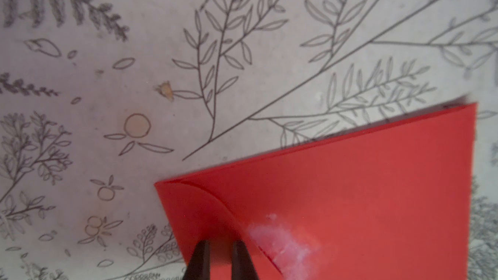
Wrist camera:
What horizontal-and-vertical displacement aligns the gripper with the square red paper envelope located at [345, 212]? A rough figure will do. Spell it out.
right four centimetres, up two centimetres
